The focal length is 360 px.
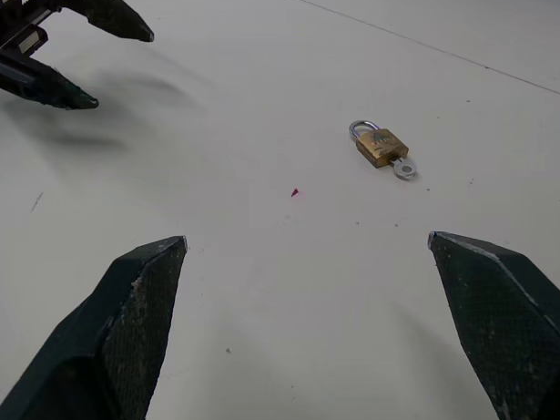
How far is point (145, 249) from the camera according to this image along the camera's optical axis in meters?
0.09

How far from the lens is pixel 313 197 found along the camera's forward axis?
0.20 metres

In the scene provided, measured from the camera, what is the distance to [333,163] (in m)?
0.22

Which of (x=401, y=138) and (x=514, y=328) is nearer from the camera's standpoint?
(x=514, y=328)

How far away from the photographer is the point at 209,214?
0.628 ft

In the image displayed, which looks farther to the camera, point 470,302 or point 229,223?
point 229,223

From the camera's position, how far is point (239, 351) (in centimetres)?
13.3

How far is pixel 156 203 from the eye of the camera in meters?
0.20

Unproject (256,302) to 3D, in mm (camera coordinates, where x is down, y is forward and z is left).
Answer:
(40, 153, 10)

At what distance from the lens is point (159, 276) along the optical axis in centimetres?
8.0

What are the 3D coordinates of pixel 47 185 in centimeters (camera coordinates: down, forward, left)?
(-1.5, 20.8, 13.7)

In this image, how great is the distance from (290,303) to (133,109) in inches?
7.25

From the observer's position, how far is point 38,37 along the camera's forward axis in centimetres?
23.0

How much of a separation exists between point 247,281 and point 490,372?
0.10 meters

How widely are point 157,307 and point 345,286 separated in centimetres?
9.8

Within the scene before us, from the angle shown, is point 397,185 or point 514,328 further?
point 397,185

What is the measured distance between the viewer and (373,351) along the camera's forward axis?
13.2cm

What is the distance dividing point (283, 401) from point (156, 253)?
0.07 meters

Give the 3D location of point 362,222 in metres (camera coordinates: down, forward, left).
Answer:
(0.007, 0.185, -0.042)

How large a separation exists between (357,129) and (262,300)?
0.13m

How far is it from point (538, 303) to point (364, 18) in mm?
360

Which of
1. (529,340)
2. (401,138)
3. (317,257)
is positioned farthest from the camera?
(401,138)

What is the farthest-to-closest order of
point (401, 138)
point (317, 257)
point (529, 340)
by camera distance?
point (401, 138) → point (317, 257) → point (529, 340)
